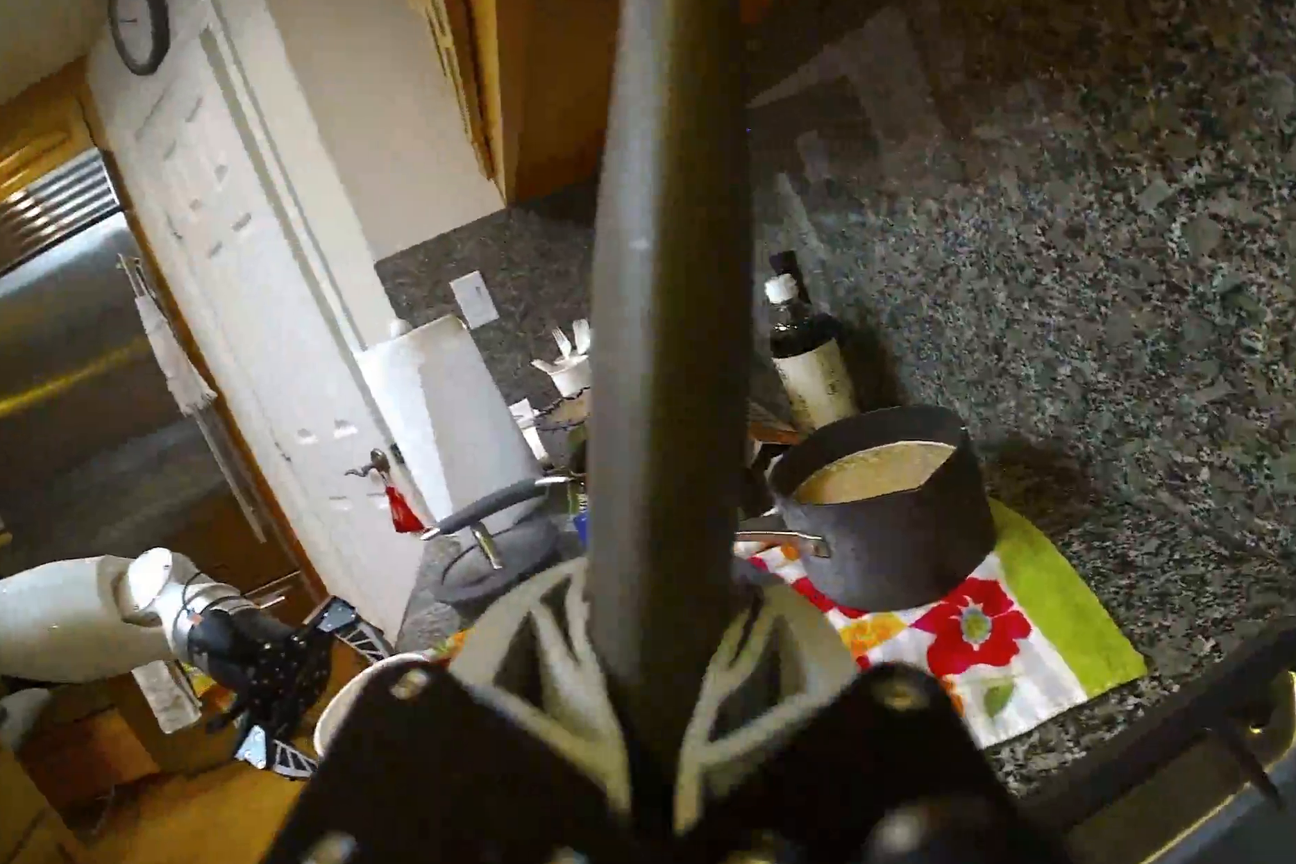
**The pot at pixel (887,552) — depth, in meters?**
Around 0.434 meters.

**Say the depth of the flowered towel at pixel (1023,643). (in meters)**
Somewhere near 0.372 meters.

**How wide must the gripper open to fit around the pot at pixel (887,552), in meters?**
roughly 0.157 meters

